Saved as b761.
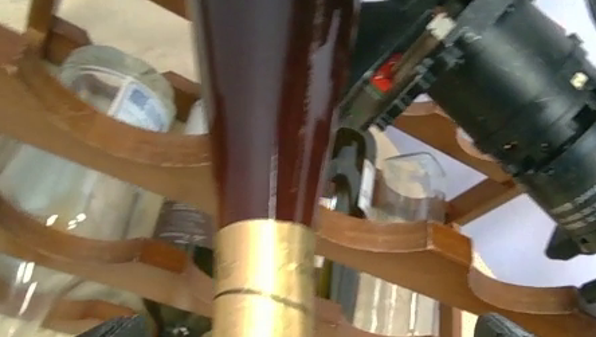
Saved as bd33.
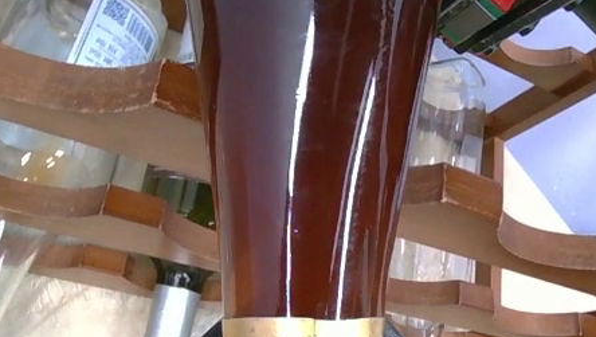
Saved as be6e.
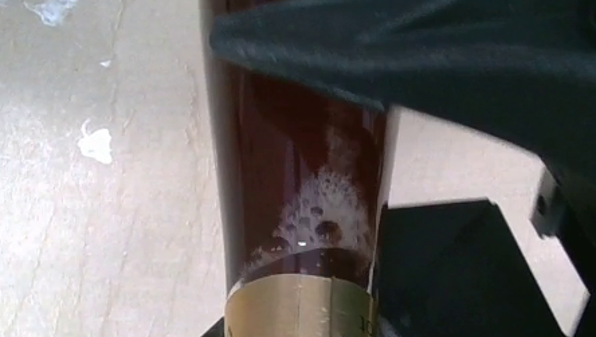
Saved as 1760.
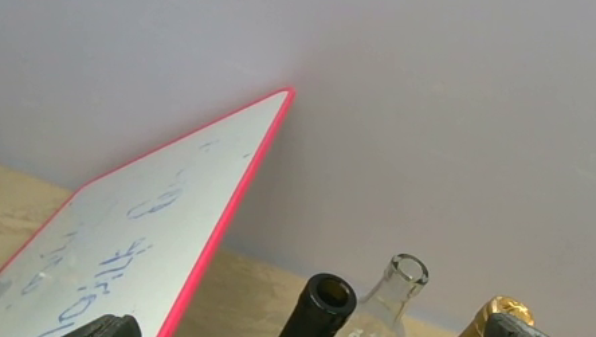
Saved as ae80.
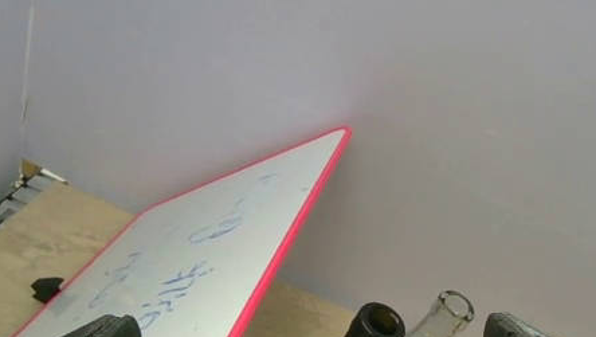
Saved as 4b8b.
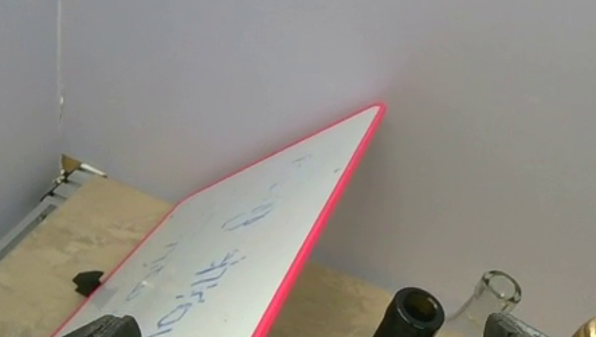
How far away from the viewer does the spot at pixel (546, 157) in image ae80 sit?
Judging by eye, the spot at pixel (546, 157) in image ae80 is 56.6 cm from the camera.
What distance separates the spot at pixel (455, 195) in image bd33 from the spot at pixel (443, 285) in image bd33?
distance from the spot at pixel (455, 195) in image bd33 to the spot at pixel (443, 285) in image bd33 is roughly 14.8 cm
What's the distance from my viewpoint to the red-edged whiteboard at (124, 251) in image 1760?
The range from the camera to the red-edged whiteboard at (124, 251) in image 1760 is 41.7 cm.
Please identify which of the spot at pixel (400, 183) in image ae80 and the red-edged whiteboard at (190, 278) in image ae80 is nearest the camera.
Of the spot at pixel (400, 183) in image ae80 and the red-edged whiteboard at (190, 278) in image ae80, the shallower in depth is the red-edged whiteboard at (190, 278) in image ae80.
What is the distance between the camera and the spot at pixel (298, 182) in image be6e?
Seen from the camera, the spot at pixel (298, 182) in image be6e lies at a depth of 11.7 cm.
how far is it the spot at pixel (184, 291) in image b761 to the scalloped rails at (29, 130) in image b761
The straight-line distance between the spot at pixel (184, 291) in image b761 and the scalloped rails at (29, 130) in image b761 is 13.2 cm.
